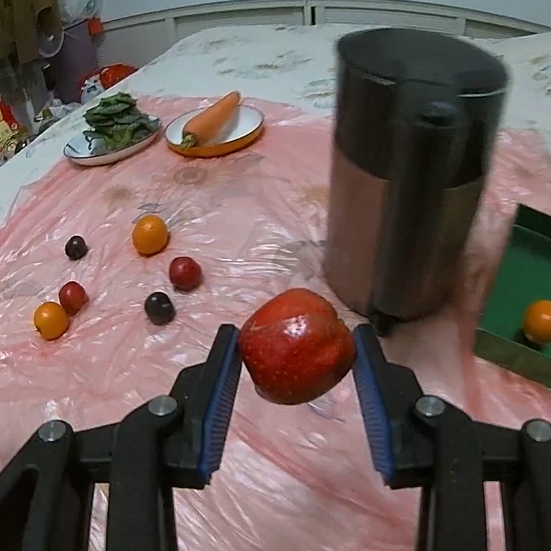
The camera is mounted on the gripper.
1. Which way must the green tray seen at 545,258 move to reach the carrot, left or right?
left
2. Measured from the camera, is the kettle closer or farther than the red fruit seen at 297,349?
farther
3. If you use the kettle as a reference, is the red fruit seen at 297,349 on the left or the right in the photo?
left
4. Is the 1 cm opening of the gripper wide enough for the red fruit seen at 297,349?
no
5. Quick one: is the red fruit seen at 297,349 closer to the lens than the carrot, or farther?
closer
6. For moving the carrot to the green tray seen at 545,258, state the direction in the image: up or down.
down
